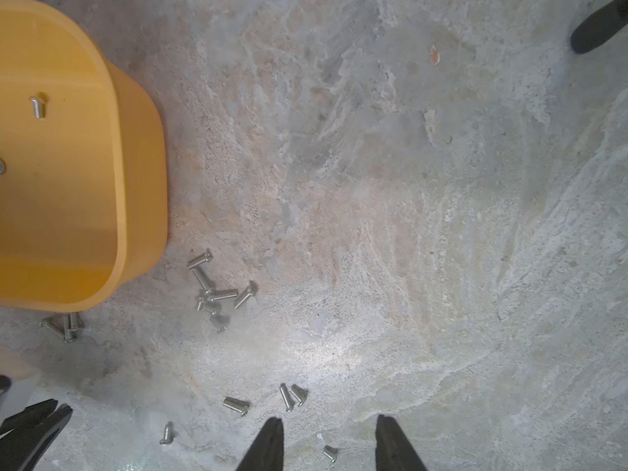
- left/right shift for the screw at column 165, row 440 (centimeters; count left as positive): 16.0
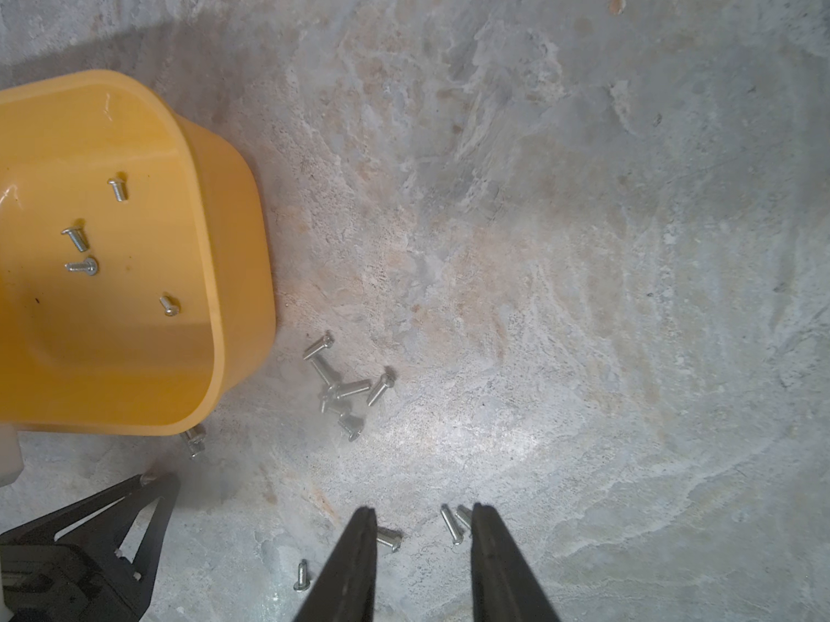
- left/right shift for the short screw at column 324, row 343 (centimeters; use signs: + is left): 6.5
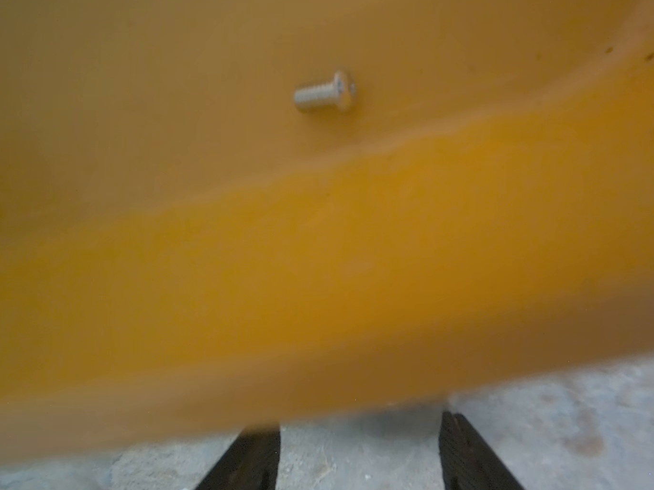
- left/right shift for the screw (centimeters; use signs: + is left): 0.6
